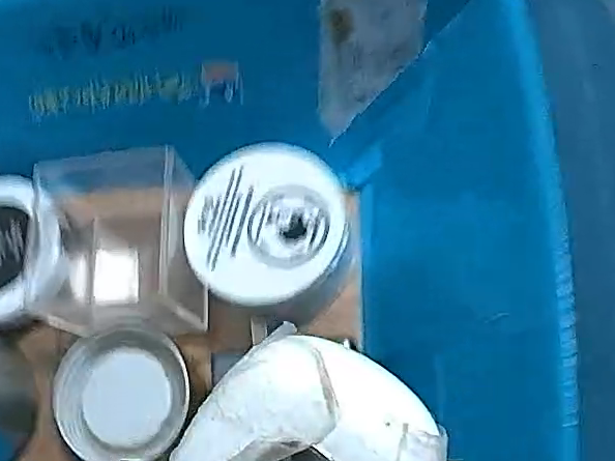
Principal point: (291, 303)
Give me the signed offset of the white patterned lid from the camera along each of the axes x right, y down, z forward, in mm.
(-8, -33, 253)

